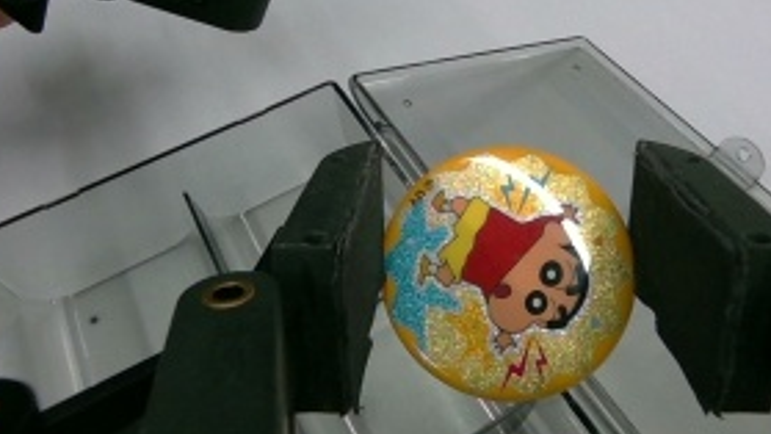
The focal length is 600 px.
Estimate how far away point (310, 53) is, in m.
0.286
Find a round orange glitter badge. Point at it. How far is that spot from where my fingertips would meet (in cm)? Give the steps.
Where the fingertips would meet: pixel (502, 184), depth ~ 11.2 cm
Round orange glitter badge: pixel (507, 247), depth ~ 8.8 cm
Ahead = object depth - fingertip depth = 8.8 - 11.2 = -2.4 cm
Right of the fingertips ~ -0.1 cm
Down from the fingertips ~ 0.8 cm
Straight-line distance = sqrt(ahead**2 + right**2 + down**2) = sqrt((-2.4)**2 + (-0.1)**2 + 0.8**2) = 2.5 cm
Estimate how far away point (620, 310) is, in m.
0.088
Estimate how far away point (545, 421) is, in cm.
18.0
